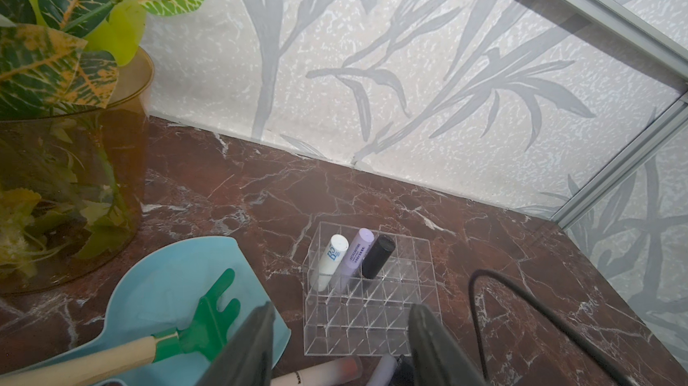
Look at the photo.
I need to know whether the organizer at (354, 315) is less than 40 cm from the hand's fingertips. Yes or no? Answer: yes
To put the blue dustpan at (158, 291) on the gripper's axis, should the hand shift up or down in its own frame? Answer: down
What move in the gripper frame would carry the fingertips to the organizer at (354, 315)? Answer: 1.6 cm to the right, 19.3 cm down, 14.0 cm forward
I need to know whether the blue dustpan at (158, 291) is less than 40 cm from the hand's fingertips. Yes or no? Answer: yes
